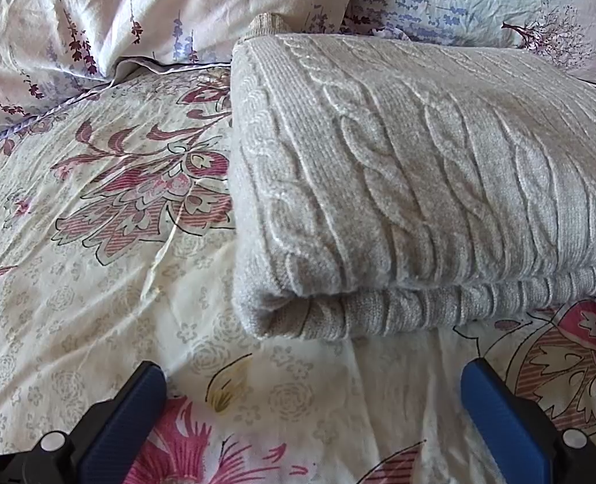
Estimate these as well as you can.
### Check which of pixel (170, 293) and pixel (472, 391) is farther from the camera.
pixel (170, 293)

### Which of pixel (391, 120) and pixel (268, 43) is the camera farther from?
pixel (268, 43)

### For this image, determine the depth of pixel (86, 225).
16.1 cm

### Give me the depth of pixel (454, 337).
11.8 cm

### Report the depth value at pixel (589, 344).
10.8 cm

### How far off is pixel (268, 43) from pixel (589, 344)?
20.4 cm

